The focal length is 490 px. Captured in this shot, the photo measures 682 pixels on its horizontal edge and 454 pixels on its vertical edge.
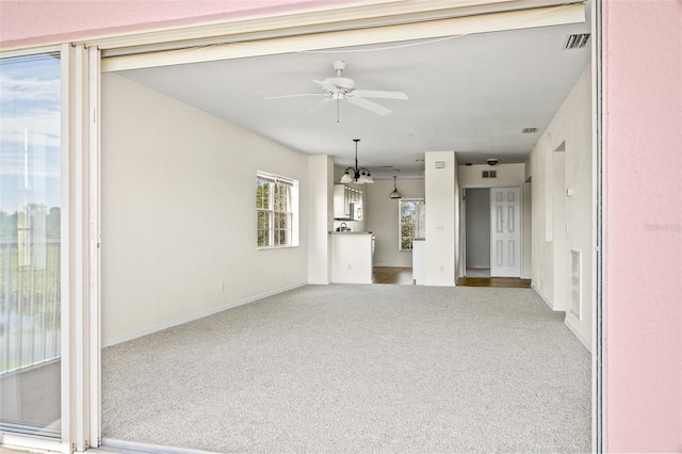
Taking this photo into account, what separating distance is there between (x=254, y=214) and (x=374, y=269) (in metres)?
6.02

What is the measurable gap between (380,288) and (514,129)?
349cm

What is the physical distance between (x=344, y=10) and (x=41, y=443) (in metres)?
2.40

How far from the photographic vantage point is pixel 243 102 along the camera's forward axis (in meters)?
5.45

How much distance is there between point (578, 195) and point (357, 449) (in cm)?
373

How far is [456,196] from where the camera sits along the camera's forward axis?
32.1 ft

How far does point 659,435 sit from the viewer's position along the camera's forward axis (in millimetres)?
1656

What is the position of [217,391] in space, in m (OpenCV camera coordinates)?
(-0.79, 1.06, 3.17)

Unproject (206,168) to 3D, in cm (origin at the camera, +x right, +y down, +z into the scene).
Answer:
(-164, -71, 597)

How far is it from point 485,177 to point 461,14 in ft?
29.5

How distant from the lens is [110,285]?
174 inches

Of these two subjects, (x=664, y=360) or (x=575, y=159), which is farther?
(x=575, y=159)

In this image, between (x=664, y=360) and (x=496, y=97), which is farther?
(x=496, y=97)

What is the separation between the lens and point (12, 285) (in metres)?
2.40

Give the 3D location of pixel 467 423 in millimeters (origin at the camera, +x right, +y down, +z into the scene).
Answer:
(676, 1052, 2627)

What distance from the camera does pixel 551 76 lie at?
15.1 ft

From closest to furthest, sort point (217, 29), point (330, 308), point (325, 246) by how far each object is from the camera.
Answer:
point (217, 29) → point (330, 308) → point (325, 246)

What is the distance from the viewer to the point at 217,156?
624 centimetres

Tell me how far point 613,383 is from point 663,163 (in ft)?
2.51

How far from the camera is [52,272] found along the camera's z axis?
2324 mm

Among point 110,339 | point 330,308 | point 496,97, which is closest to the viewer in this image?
point 110,339

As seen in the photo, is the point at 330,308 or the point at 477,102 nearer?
the point at 477,102

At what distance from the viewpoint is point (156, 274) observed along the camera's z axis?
16.6ft
